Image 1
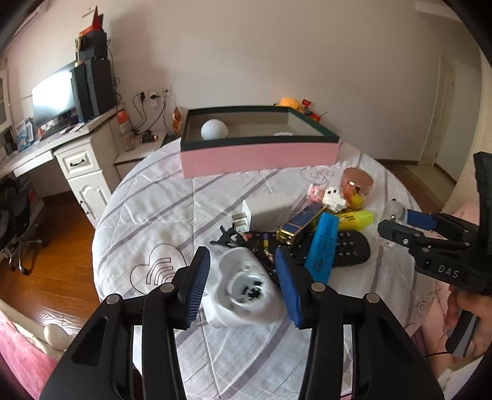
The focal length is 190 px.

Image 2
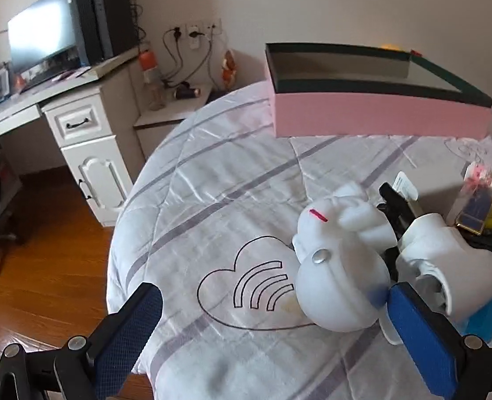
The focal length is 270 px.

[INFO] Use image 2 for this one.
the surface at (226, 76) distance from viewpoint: 46.0 inches
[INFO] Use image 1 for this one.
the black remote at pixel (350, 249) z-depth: 6.7 inches
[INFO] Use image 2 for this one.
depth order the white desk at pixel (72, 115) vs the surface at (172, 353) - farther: the white desk at pixel (72, 115)
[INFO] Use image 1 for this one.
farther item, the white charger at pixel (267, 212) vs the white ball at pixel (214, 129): the white ball
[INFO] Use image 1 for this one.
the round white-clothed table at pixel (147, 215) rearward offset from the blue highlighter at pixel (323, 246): 2.3 inches
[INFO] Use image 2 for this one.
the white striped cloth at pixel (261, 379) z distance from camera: 4.0 inches
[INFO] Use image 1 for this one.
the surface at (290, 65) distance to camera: 43.0 inches
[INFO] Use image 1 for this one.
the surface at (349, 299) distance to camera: 2.6 inches
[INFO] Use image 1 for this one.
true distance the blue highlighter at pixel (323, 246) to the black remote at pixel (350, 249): 1.7 inches
